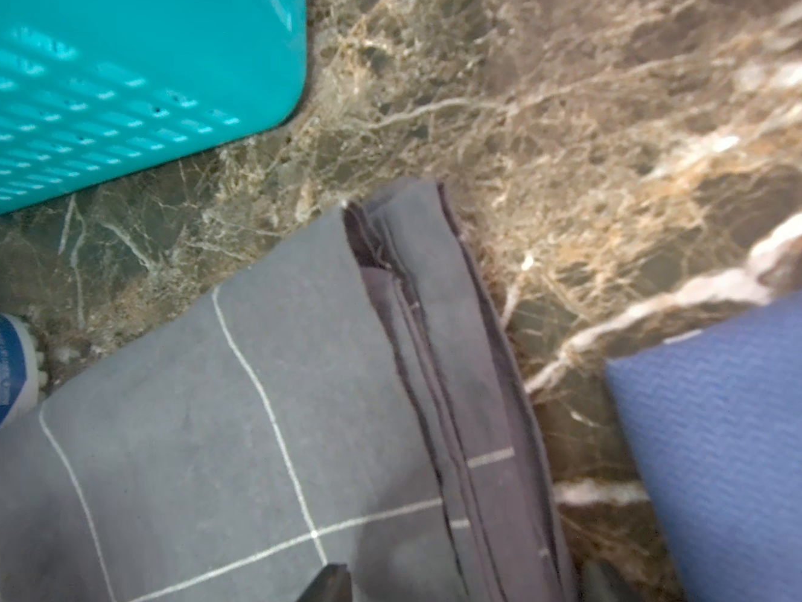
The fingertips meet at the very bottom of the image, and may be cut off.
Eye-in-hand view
Question: is the teal-blue perforated plastic basket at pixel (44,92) more right than the gripper fingers
Answer: No.

Question: The teal-blue perforated plastic basket: still ahead of the fingertips after they advance 4 inches in the direction they face?
Answer: No.

Question: From the hand camera, give the teal-blue perforated plastic basket's vertical offset from the gripper centerline.
Answer: A correction of 3.8 inches up.

